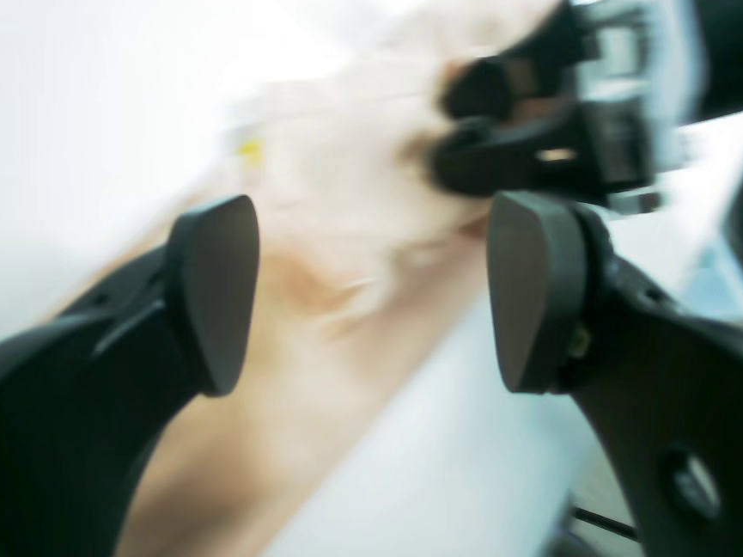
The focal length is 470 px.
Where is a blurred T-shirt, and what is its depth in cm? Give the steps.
Pixel: (341, 179)
Opposite edges: (216, 172), (437, 342)
Size in pixels = sqrt((437 - 216)^2 + (342 - 172)^2) = 279 px
True size ≈ 14.4 cm
Depth = focal length * true size / size in pixels = 470 * 14.4 / 279 = 24.3 cm
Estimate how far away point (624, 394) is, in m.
0.076
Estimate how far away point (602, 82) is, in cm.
18.0
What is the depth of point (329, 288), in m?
0.238
